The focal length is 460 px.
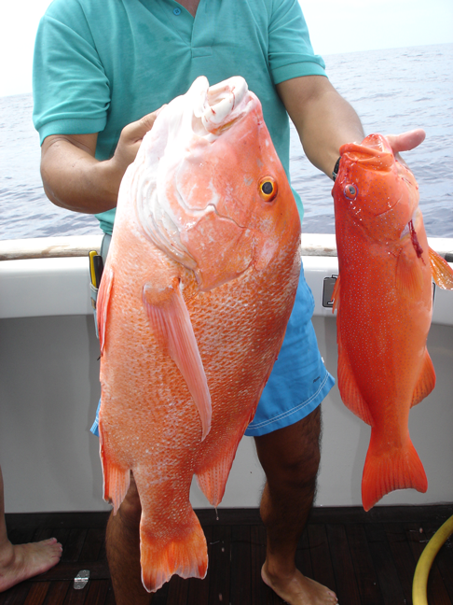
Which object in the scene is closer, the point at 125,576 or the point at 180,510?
the point at 180,510

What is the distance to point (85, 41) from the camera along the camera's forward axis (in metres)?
1.18

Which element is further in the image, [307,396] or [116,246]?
[307,396]

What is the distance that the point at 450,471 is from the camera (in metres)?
2.20

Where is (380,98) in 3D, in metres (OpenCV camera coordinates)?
(1.34, -1.77, 4.04)

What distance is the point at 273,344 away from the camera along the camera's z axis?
2.82ft

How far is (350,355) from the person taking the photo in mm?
958

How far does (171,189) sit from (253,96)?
0.67 feet

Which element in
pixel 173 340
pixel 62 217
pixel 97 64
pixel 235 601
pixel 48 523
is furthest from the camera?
pixel 62 217

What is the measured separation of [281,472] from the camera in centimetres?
161

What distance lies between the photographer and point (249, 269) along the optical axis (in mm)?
777

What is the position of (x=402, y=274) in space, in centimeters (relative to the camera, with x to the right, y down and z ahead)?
(32, -5, 86)

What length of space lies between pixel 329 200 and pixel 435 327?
3.83 ft

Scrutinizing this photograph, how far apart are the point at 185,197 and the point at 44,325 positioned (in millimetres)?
1583

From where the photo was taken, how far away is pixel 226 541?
82.8 inches

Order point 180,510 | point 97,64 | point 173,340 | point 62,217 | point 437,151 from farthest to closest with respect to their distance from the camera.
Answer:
point 437,151
point 62,217
point 97,64
point 180,510
point 173,340

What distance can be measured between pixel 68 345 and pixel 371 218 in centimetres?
166

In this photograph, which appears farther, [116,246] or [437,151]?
[437,151]

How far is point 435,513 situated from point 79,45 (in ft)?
7.74

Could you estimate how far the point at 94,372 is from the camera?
2.15m

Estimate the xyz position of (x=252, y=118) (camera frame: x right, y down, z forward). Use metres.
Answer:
(0.04, -0.30, 0.75)

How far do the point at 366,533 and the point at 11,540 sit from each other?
165cm

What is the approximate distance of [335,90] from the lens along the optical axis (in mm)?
1391
